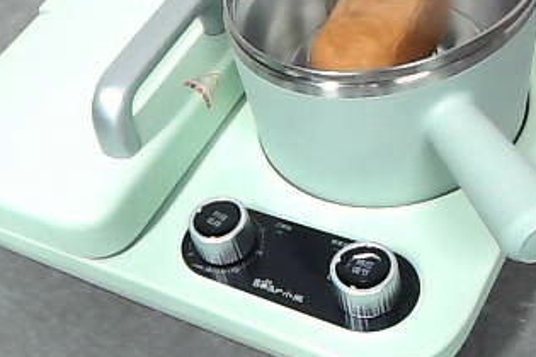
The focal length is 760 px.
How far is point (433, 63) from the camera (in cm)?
34.1
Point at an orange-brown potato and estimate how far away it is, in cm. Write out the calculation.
Location: (390, 19)
Endpoints: (324, 26), (448, 8)
Apparent size = sqrt((448 - 324)^2 + (26 - 8)^2) = 125 px
Physical size: about 6.5 cm
Distance = focal length * physical size / apparent size = 760 * 6.5 / 125 = 39.5 cm
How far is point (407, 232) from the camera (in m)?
0.398
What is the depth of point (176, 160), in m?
0.446
